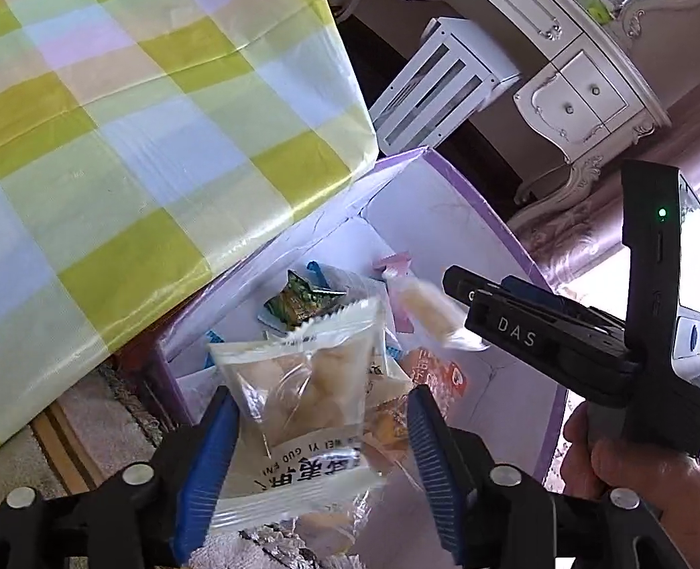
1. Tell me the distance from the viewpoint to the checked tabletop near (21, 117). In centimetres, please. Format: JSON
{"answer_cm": 14.1}
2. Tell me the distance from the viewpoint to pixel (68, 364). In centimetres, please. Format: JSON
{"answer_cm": 12.3}
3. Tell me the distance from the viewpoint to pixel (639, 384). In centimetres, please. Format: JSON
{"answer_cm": 13.1}
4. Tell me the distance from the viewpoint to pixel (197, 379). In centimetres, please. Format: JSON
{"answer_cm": 23.9}
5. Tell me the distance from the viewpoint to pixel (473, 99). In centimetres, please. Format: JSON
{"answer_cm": 103.8}
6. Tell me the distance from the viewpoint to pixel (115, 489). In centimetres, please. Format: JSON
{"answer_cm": 6.4}
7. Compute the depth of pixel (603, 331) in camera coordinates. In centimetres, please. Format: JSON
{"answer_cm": 15.5}
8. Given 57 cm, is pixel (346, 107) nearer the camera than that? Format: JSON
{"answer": true}
